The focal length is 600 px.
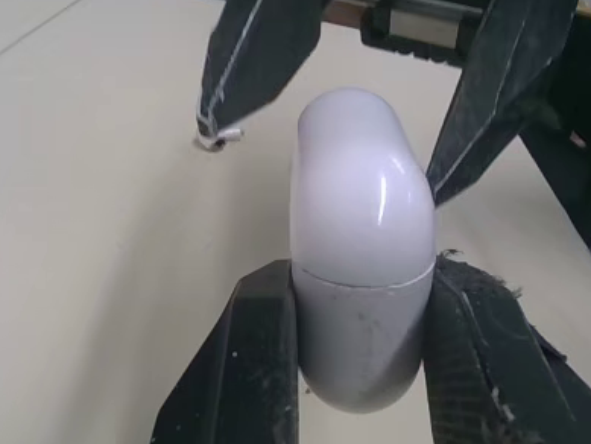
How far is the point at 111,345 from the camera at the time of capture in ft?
0.719

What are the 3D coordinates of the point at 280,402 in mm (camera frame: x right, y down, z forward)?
(-2, 19, 64)

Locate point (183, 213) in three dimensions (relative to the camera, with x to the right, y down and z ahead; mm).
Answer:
(-55, -4, 294)

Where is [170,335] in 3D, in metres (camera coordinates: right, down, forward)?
(-0.047, 0.043, 0.228)

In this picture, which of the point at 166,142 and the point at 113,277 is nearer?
the point at 113,277

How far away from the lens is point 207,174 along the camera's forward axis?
1.079 ft

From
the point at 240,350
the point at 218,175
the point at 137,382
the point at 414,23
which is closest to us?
the point at 240,350

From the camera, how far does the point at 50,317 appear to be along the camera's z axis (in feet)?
0.738

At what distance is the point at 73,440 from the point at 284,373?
0.145 m

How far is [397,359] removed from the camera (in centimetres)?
8.2

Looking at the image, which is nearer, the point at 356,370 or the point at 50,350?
the point at 356,370

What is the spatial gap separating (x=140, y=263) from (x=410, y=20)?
0.157 m

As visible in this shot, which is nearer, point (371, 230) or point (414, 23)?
point (371, 230)

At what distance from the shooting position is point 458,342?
7.1 cm

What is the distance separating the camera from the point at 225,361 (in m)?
0.069

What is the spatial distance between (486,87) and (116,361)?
162 millimetres

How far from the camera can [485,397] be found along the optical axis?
0.208 feet

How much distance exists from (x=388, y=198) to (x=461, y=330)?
0.019 metres

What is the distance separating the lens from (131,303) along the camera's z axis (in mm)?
238

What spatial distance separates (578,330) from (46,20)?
0.443m

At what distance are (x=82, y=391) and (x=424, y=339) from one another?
0.502 ft

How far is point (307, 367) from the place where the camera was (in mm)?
85

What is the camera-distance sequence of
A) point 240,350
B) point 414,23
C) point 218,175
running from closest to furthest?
point 240,350 < point 414,23 < point 218,175
